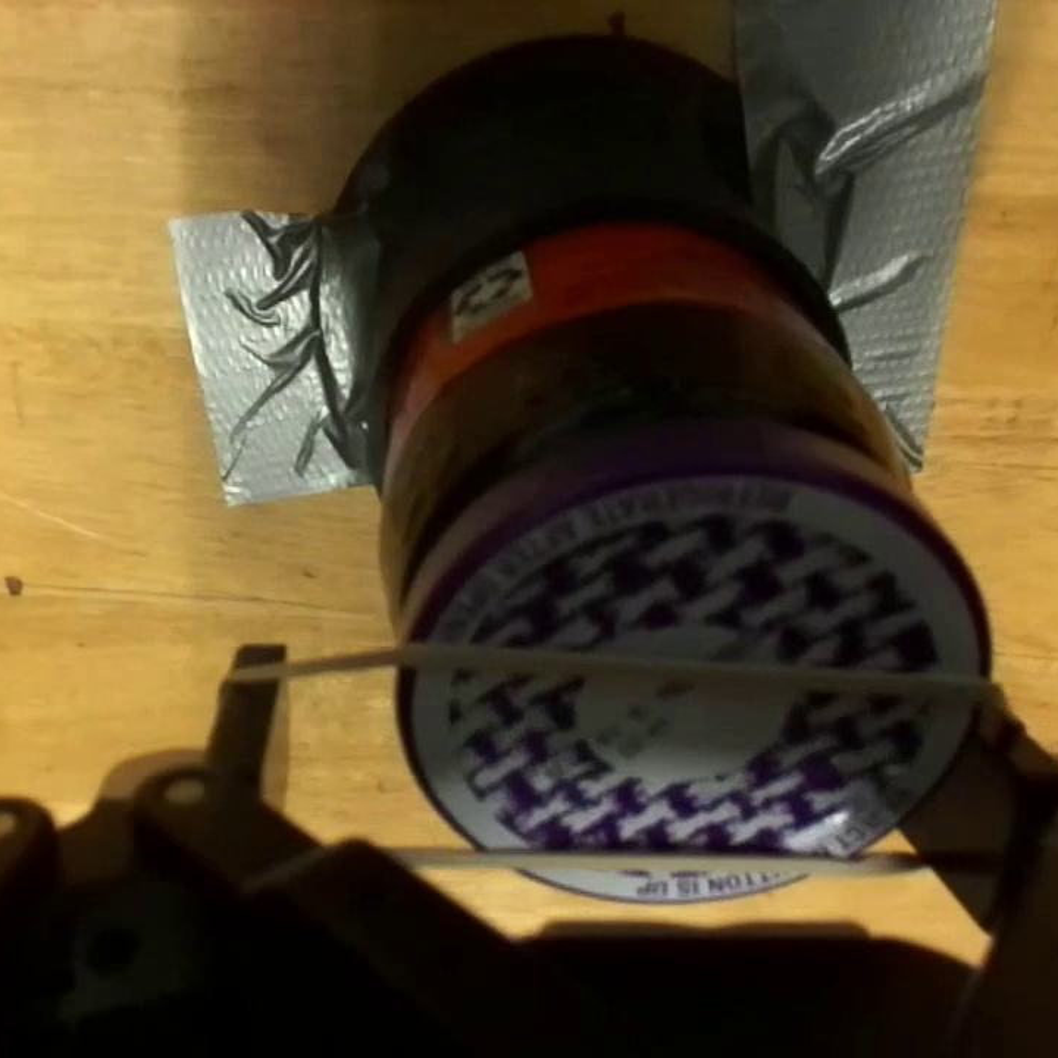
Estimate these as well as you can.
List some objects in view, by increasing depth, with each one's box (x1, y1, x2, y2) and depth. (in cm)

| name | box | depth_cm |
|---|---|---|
| black cylindrical holder | [339, 37, 989, 854] | 12.4 |
| silver duct tape | [170, 0, 995, 504] | 21.3 |

